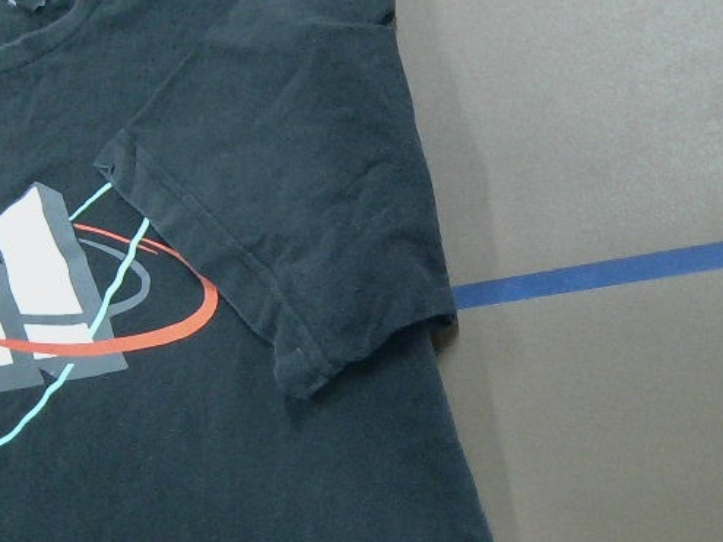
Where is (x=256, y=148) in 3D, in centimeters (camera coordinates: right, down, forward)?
(-5.0, -5.8, 32.4)

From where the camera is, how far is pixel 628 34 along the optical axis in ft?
0.92

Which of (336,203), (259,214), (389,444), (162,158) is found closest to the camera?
(389,444)

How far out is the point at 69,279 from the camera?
0.36 metres

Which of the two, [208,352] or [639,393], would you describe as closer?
[639,393]

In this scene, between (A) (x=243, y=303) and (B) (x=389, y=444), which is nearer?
(B) (x=389, y=444)

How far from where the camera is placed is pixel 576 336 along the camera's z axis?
10.07 inches

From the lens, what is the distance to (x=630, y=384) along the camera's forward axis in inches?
9.62

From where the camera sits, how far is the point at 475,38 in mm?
306

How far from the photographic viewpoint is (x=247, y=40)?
13.45 inches

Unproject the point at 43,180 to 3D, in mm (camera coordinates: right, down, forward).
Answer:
(-176, -50, 383)

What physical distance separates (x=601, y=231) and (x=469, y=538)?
0.13 metres

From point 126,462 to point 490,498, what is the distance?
0.557ft

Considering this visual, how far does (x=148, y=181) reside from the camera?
1.147ft

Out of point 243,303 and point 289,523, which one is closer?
point 289,523

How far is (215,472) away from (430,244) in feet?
0.45

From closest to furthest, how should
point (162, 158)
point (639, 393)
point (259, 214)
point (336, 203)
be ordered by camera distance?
point (639, 393) → point (336, 203) → point (259, 214) → point (162, 158)

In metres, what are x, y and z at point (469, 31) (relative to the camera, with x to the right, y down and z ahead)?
(0.049, -0.109, 0.308)

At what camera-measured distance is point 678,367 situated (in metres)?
0.24

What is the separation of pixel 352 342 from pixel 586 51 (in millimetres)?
157

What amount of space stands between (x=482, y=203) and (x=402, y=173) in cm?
3.6

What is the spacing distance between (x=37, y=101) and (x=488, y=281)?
0.943 feet

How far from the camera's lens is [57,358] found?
1.141 ft
